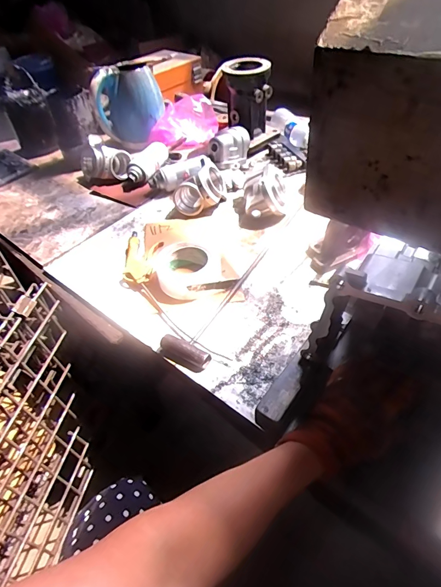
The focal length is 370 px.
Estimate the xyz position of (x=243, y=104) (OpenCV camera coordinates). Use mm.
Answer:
(61, -508, 1003)

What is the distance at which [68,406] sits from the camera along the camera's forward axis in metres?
0.740

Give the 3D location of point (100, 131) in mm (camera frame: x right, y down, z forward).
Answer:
(-368, -499, 1150)

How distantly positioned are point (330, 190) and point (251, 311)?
16.29 inches

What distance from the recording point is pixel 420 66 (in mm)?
176

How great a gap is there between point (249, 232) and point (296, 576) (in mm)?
728

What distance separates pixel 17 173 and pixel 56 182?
0.154 metres

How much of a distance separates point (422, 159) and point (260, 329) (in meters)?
0.443

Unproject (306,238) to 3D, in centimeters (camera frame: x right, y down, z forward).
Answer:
(17.7, -11.4, 77.5)

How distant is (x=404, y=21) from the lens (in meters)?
0.183

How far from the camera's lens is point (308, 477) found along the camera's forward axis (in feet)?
1.283

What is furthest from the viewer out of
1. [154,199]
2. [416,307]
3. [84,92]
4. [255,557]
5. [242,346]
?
[84,92]

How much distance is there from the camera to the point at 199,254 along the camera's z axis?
73.7cm

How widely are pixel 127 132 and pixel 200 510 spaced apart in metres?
1.125

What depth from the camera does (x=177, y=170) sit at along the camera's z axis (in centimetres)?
93.9

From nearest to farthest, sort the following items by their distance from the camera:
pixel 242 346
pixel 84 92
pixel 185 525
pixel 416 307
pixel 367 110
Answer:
pixel 367 110, pixel 185 525, pixel 416 307, pixel 242 346, pixel 84 92

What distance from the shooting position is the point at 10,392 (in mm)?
619

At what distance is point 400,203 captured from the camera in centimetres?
23.2

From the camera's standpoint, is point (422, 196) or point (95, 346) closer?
point (422, 196)

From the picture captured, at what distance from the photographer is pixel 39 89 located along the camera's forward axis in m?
1.182

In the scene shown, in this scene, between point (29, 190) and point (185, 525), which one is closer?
point (185, 525)

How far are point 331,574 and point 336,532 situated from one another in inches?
3.11
